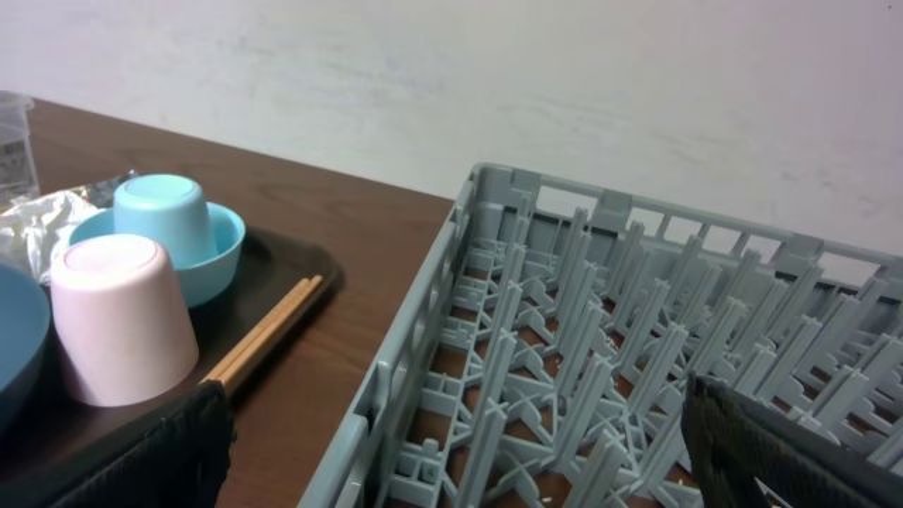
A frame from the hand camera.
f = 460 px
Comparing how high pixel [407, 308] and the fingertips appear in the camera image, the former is higher.
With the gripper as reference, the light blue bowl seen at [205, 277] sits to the left.
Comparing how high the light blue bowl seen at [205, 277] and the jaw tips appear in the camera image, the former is higher.
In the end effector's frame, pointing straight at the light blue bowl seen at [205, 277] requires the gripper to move down.
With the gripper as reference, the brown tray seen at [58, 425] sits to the left.
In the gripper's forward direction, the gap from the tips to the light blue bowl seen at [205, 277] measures 22.6 cm.
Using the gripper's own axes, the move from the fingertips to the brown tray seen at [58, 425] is 21.9 cm left, 12.3 cm down and 11.8 cm forward.
